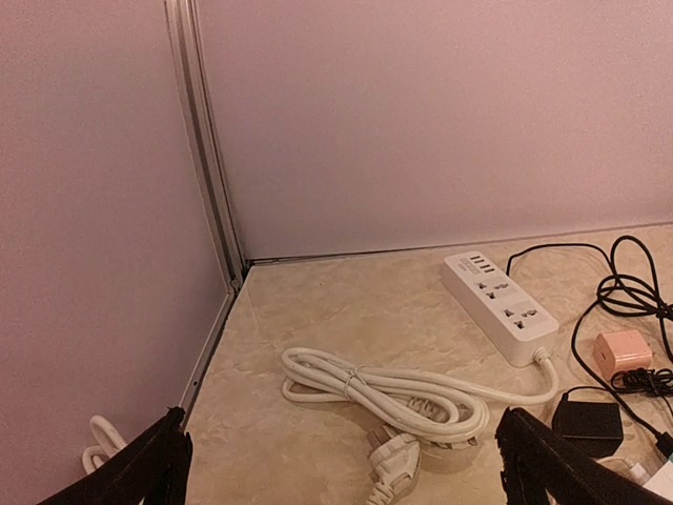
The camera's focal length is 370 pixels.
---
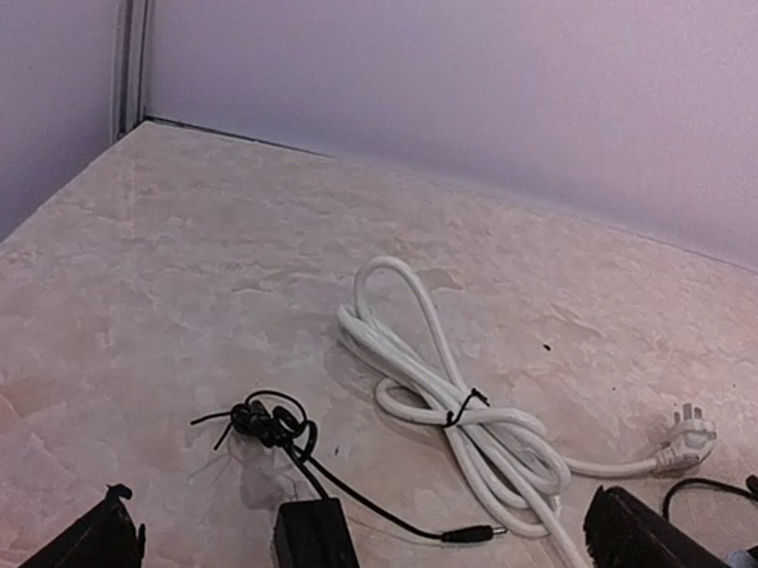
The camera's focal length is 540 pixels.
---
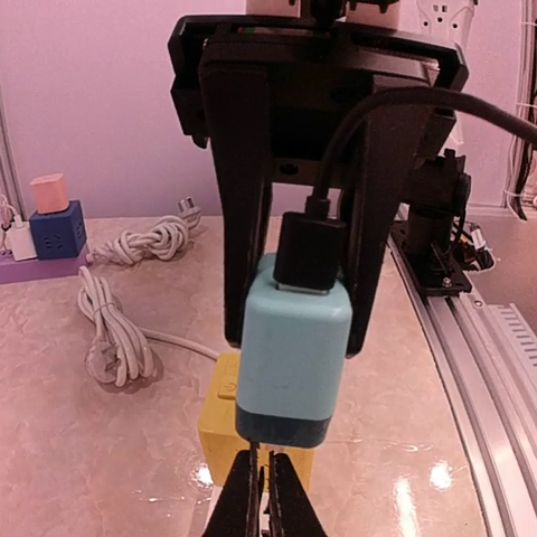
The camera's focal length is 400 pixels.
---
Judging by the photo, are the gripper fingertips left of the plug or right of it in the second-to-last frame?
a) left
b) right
a)
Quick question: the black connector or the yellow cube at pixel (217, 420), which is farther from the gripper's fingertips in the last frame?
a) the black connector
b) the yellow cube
b)
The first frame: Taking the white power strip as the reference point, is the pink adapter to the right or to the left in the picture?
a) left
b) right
b)
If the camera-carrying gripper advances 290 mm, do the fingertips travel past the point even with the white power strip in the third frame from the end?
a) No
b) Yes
b)
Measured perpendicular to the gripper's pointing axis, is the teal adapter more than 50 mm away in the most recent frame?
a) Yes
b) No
b)
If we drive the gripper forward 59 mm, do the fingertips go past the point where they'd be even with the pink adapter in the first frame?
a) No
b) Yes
a)
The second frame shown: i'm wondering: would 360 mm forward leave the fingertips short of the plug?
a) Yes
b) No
b)
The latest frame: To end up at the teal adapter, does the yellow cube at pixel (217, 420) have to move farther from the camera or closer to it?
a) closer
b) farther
a)
